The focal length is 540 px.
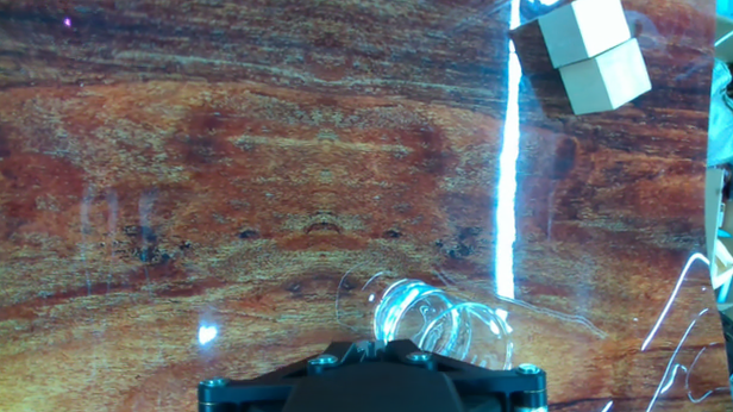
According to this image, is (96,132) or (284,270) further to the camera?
(284,270)

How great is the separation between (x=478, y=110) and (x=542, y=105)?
8.4 cm

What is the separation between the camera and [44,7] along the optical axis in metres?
0.457

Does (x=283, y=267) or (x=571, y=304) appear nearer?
(x=283, y=267)

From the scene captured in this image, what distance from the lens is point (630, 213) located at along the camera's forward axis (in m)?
0.672

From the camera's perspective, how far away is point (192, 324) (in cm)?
50.8

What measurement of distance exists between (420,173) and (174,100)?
25.4 centimetres

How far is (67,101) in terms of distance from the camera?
46.5cm

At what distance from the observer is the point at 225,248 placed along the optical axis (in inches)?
20.28

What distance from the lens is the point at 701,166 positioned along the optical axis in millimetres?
706

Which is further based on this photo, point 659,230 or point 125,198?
point 659,230

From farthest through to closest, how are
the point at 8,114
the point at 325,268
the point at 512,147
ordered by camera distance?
the point at 512,147 → the point at 325,268 → the point at 8,114

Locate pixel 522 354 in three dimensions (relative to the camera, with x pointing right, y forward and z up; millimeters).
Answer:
(185, 631, -175)

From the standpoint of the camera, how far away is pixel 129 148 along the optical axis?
1.592 feet

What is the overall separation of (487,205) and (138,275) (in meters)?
0.367

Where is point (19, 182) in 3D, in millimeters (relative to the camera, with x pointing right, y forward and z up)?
(-291, 458, 19)

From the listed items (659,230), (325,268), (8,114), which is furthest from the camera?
(659,230)

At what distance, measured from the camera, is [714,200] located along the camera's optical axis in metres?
1.325

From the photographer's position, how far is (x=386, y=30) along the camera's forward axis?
0.556 meters

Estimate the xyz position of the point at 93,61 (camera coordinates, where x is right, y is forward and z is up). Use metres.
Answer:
(-0.235, 0.471, 0.124)

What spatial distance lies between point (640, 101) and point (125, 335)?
63.6 centimetres

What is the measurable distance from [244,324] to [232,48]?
0.263 meters

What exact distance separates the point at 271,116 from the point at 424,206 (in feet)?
0.611
